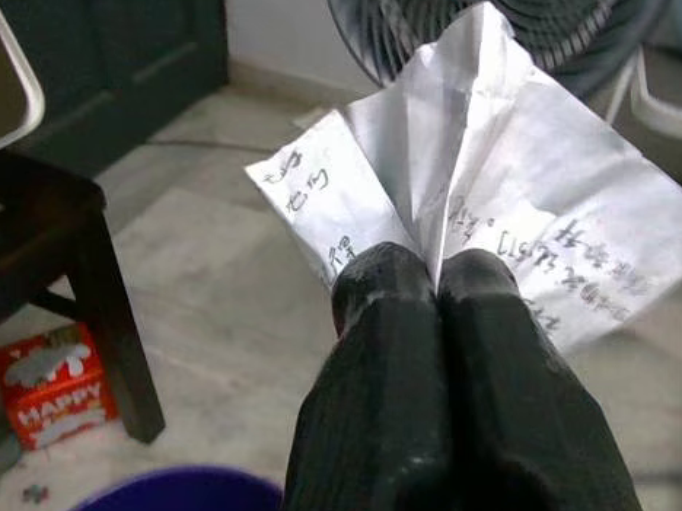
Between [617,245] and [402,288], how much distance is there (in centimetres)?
5.9

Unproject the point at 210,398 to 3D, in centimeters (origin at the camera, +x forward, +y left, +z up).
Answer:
(92.6, 20.2, -22.1)

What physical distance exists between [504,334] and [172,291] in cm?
106.3

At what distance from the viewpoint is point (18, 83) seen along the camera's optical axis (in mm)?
468

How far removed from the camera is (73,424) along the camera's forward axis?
865 millimetres

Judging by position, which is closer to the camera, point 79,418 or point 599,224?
point 599,224

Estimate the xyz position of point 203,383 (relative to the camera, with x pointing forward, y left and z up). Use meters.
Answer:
(0.944, 0.217, -0.202)

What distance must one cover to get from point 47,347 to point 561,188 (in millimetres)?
878

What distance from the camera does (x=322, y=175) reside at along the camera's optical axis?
4.71 inches

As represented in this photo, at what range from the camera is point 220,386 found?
940mm

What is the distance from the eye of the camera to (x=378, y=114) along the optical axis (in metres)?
0.123

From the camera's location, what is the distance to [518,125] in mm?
117

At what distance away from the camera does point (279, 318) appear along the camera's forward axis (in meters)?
1.044

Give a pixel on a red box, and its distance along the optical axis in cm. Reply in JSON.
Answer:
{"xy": [51, 380], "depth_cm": 81.6}

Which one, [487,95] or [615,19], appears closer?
[487,95]

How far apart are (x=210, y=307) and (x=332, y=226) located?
971 millimetres

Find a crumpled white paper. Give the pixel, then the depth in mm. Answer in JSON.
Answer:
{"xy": [481, 171], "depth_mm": 116}

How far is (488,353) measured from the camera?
66 millimetres
